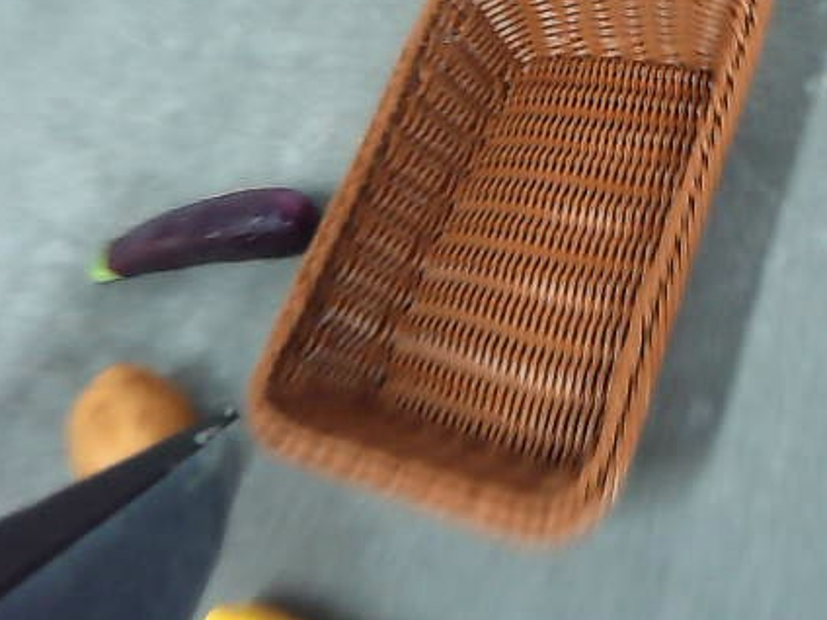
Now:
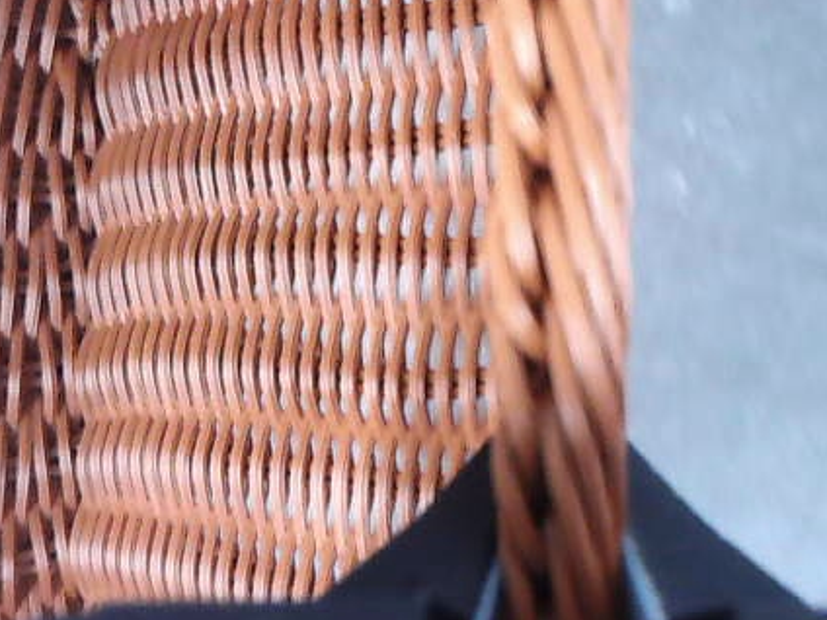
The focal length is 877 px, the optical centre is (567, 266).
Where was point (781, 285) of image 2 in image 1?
out of view
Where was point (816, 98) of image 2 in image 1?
out of view
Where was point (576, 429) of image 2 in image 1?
moved
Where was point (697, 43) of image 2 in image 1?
out of view
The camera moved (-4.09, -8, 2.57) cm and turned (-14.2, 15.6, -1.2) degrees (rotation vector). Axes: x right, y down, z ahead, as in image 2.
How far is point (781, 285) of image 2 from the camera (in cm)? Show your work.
Match in image 1: out of view, so can't triangulate
Depth by eye ≈ 38.4 cm
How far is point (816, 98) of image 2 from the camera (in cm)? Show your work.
Match in image 1: out of view, so can't triangulate
Depth by eye ≈ 39.8 cm
